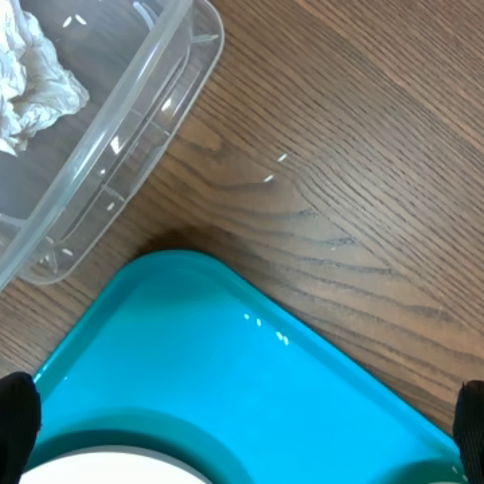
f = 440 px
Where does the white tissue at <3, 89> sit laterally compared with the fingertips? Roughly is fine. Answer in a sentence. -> That's 5 in to the left.
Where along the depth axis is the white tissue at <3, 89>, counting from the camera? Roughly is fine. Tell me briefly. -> Roughly 8 in.
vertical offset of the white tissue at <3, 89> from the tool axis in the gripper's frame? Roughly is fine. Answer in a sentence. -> Go 2 in up.
